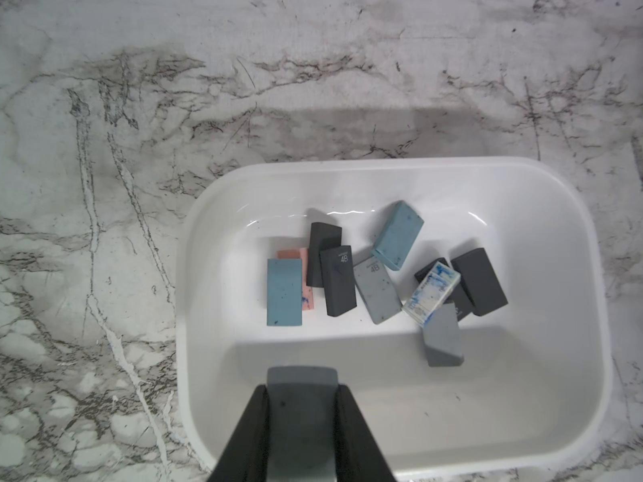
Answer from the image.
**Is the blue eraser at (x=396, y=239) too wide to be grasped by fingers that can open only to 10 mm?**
Yep

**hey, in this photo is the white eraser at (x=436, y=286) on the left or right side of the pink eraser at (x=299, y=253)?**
right

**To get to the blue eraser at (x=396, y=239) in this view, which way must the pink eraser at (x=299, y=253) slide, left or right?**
right

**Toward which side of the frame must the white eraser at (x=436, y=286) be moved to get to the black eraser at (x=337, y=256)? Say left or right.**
left

